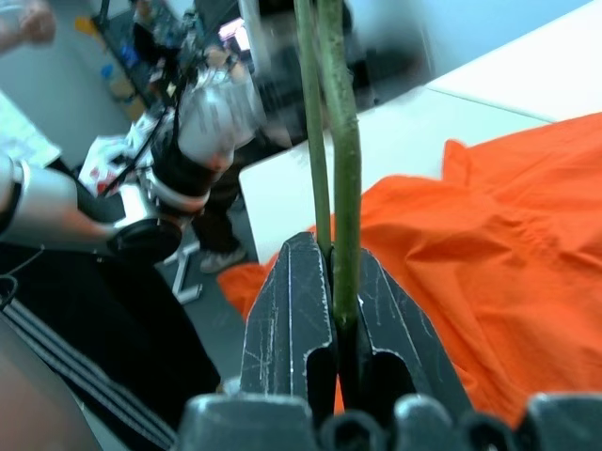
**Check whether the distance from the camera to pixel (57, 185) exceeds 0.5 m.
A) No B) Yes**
A

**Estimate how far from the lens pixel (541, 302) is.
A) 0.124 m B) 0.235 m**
B

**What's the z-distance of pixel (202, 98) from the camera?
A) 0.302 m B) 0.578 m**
A

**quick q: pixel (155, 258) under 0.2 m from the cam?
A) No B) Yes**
A

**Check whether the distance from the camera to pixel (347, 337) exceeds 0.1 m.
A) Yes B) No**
B

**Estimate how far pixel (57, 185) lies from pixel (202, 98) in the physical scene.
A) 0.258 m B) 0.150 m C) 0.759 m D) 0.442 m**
B

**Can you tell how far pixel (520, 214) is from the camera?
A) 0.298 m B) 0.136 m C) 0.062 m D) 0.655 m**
A

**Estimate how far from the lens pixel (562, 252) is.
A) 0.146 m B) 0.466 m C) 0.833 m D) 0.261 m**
D

